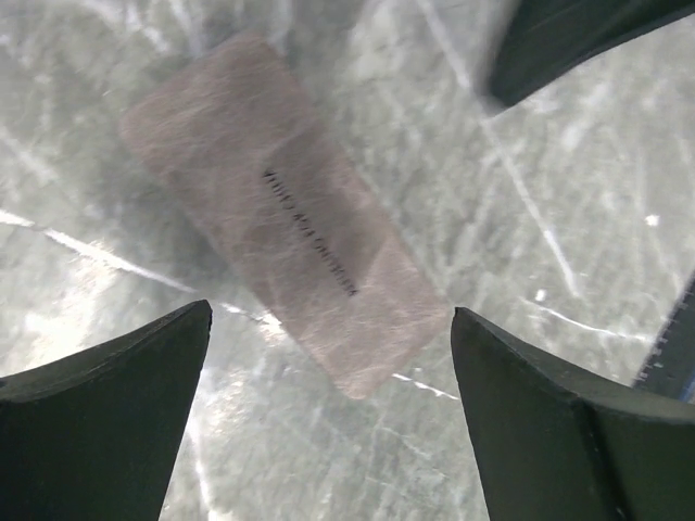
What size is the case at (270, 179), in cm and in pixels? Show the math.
Physical size: about 15.9 cm
Endpoints: (179, 72), (417, 352)
Size in pixels = sqrt((417 - 179)^2 + (352 - 72)^2) = 367 px
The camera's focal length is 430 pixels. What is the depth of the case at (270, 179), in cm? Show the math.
Distance = focal length * physical size / size in pixels = 430 * 15.9 / 367 = 18.6 cm
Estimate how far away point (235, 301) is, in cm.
20.8
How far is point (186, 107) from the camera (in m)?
0.152
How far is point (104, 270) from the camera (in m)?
0.185
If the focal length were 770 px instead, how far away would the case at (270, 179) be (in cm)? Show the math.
Distance = focal length * physical size / size in pixels = 770 * 15.9 / 367 = 33.4 cm
